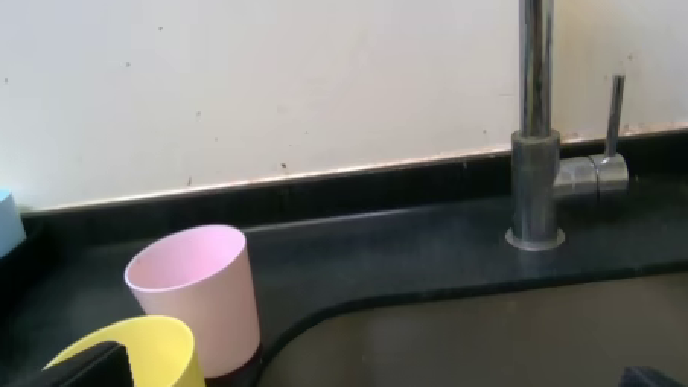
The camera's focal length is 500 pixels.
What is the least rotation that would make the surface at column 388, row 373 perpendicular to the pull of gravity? 83°
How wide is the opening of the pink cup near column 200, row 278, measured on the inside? 6.8 centimeters
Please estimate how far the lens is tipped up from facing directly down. 66°
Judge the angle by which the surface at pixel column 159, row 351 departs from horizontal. 70°
